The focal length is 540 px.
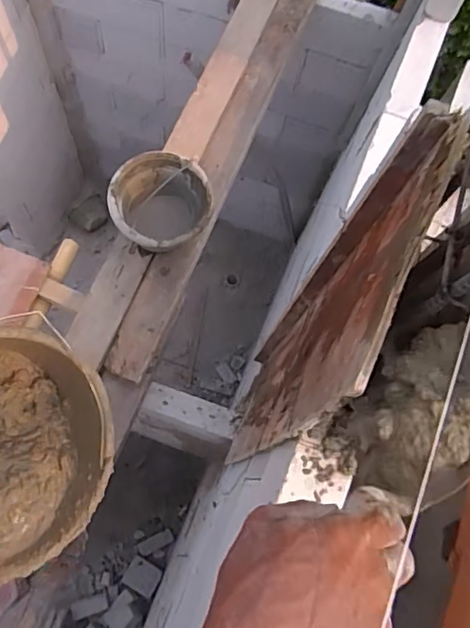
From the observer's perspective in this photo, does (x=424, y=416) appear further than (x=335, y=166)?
No

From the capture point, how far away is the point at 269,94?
5.595 ft

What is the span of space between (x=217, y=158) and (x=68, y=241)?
0.50 m

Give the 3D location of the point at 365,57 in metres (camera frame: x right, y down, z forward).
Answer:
(0.458, -0.932, 2.016)

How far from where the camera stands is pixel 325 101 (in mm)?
2285

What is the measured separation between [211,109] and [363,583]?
1.51 metres

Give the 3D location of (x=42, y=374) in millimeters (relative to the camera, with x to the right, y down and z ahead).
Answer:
(-232, 71, 629)

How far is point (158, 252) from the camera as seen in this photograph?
1442 mm

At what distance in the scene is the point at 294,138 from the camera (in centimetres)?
256.4

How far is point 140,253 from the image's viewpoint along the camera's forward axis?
1.44 metres

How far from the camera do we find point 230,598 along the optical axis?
0.29 meters

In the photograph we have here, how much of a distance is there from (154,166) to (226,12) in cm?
103.3

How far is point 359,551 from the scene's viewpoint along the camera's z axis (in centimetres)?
30.4

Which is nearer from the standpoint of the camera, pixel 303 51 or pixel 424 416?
pixel 424 416

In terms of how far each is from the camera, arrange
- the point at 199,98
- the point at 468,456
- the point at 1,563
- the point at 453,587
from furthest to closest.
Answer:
1. the point at 199,98
2. the point at 453,587
3. the point at 1,563
4. the point at 468,456

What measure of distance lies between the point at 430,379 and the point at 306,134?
2259 mm

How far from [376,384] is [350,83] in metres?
1.98

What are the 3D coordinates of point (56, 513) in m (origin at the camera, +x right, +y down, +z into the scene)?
(-0.200, 0.218, 0.589)

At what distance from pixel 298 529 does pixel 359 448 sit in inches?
4.84

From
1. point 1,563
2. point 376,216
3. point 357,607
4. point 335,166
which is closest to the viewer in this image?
point 357,607

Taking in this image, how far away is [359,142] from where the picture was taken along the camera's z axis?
2319 mm

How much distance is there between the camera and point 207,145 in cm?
157.1
